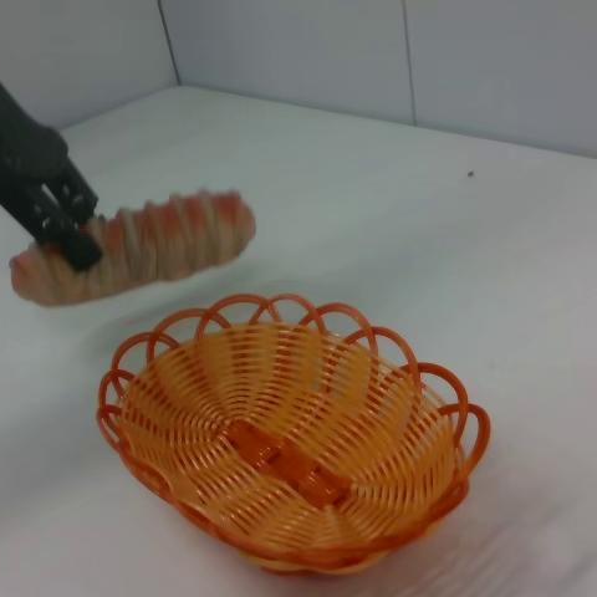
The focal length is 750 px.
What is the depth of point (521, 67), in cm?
54.3
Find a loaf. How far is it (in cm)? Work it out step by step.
Pixel: (163, 243)
Endpoints: (12, 280), (254, 217)
Apparent span = sqrt((254 - 12)^2 + (280 - 217)^2) = 250 px
Physical span: about 14.0 cm
Distance from the camera = focal length * physical span / apparent span = 750 * 14.0 / 250 = 42.0 cm
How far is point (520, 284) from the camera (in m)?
0.412
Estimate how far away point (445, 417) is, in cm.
29.4
